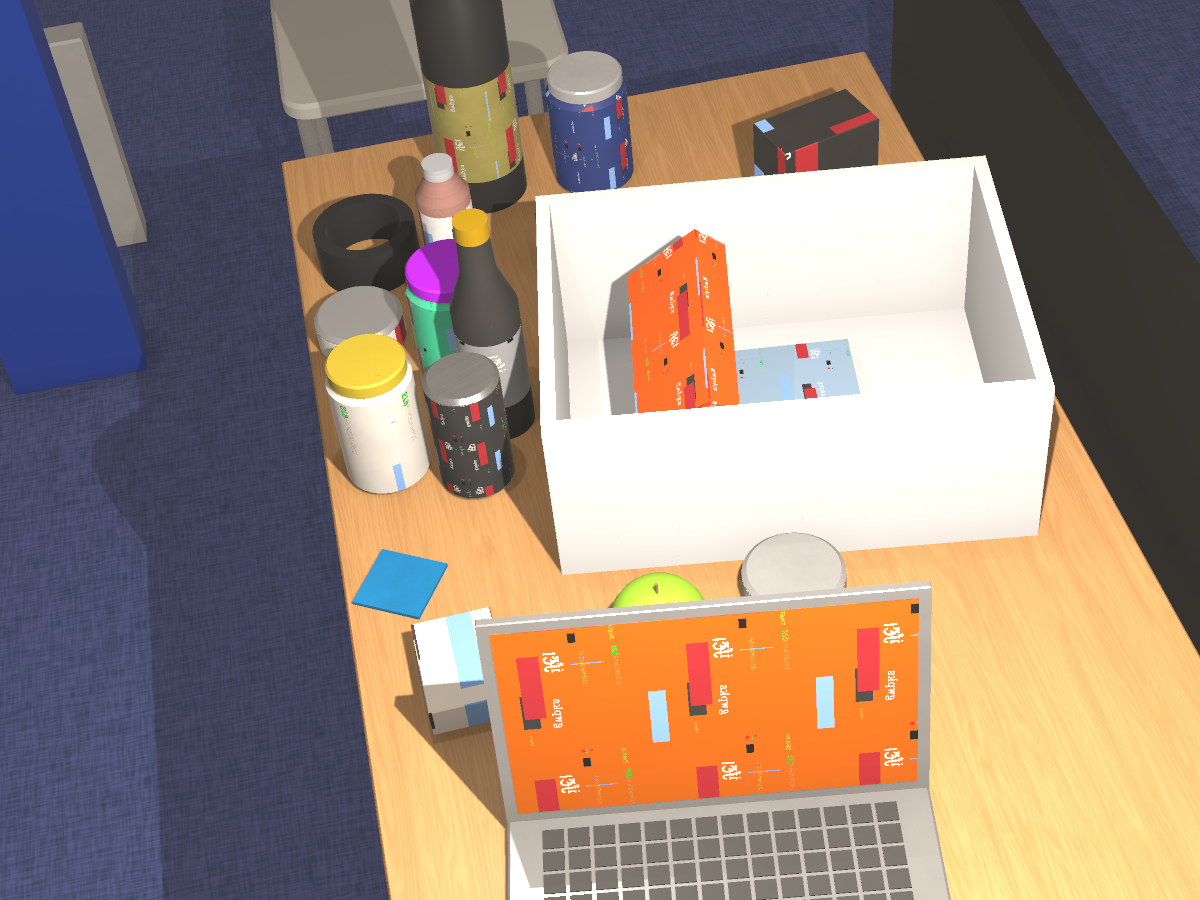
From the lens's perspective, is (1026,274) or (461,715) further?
(1026,274)

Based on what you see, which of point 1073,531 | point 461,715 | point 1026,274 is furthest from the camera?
point 1026,274

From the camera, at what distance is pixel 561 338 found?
1698 millimetres

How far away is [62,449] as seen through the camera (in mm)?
3034

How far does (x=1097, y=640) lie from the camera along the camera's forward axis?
4.967 feet

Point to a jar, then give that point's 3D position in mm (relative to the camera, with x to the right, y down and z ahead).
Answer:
(589, 122), at (-10, -326, 1896)

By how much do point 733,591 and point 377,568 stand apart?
0.305m

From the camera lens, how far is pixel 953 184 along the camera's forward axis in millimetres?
1693

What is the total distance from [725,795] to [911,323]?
1.854ft

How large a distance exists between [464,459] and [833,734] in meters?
0.432

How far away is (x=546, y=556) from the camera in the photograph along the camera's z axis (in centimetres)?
162.5

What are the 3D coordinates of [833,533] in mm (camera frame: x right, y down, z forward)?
(194, 69, 1585)

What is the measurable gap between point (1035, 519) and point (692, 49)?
7.404 feet

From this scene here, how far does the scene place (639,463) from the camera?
1.517 m

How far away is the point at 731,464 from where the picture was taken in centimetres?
152.2

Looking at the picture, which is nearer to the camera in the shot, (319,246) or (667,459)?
(667,459)

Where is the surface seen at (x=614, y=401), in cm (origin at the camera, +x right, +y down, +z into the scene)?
(1.3, -4.4, 174.8)

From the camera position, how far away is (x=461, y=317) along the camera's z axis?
1.633 meters
